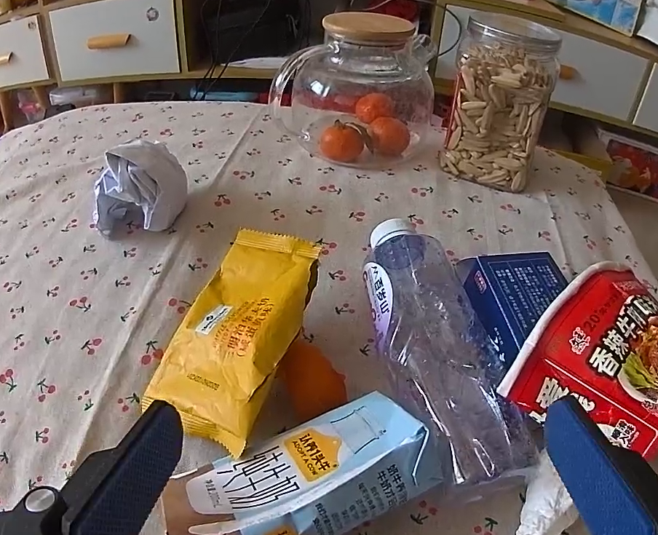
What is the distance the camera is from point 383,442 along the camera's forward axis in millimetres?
182

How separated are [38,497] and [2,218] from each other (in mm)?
404

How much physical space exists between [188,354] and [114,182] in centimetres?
14.6

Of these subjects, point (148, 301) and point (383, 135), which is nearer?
point (148, 301)

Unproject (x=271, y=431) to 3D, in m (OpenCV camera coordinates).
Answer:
(-0.032, 0.087, 0.228)

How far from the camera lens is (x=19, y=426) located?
212mm

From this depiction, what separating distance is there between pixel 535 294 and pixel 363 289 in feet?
0.375

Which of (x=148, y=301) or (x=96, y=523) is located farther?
(x=148, y=301)

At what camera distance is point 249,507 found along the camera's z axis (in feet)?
0.537

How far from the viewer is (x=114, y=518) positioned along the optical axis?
2.80 inches

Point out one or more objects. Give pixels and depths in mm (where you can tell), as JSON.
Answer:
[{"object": "yellow snack bag", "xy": [235, 338], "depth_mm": 222}, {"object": "red noodle bowl", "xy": [606, 359], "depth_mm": 175}, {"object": "crushed clear bottle", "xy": [439, 352]}, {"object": "blue box", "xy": [519, 287], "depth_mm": 252}, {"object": "grey paper ball", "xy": [140, 188], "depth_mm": 293}, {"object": "blue milk carton", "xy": [315, 472], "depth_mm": 179}]

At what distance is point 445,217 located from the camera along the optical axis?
0.363 metres

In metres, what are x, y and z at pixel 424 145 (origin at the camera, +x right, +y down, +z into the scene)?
(0.096, -0.125, 0.439)

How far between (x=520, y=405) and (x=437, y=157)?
0.980 ft

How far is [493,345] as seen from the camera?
0.243 metres

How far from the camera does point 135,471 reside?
83mm

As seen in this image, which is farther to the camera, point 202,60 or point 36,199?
point 202,60

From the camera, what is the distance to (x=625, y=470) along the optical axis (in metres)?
0.068
